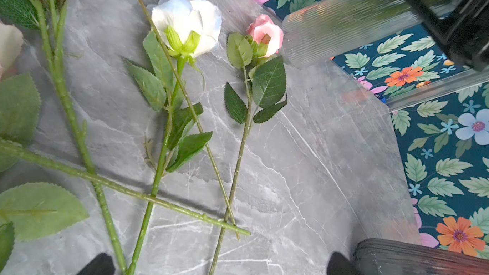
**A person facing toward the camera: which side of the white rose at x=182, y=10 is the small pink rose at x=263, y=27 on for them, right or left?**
Left.

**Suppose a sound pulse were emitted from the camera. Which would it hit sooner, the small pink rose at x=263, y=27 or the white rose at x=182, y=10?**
The white rose.

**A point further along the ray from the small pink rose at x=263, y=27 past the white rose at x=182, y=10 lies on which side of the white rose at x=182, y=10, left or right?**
Left.

